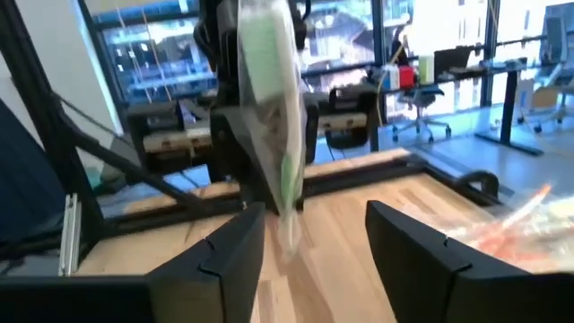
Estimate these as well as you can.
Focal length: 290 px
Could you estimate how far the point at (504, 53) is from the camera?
3.77 m
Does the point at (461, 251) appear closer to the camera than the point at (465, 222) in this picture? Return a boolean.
true
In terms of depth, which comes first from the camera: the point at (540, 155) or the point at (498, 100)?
the point at (540, 155)
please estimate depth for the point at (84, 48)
2.92 m
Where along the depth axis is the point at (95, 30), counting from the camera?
3.14 m
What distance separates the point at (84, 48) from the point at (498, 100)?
5.08 m
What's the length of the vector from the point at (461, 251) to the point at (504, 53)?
4.84 m
